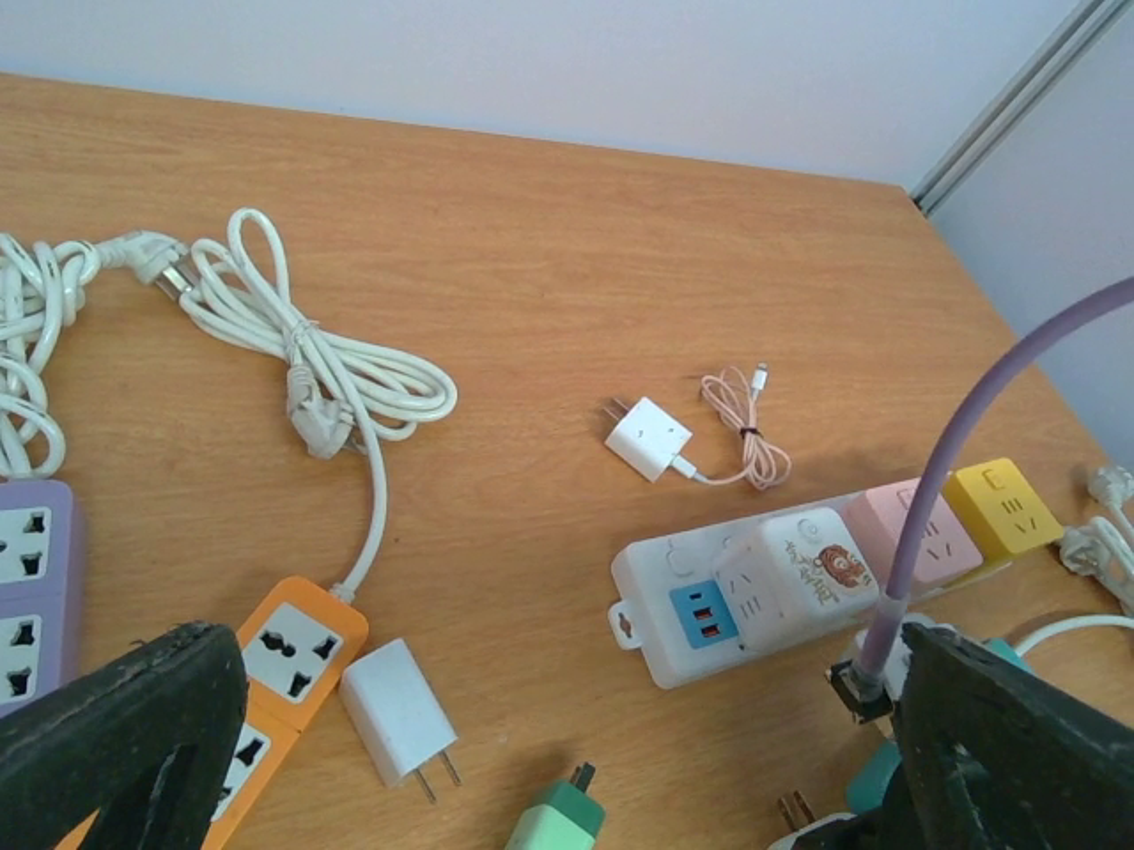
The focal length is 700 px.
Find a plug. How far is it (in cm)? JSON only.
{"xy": [647, 438], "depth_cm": 44.9}
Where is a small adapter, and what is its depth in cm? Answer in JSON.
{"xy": [564, 819], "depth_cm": 29.2}
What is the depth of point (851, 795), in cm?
37.8
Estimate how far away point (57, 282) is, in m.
0.358
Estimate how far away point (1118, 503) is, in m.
0.579
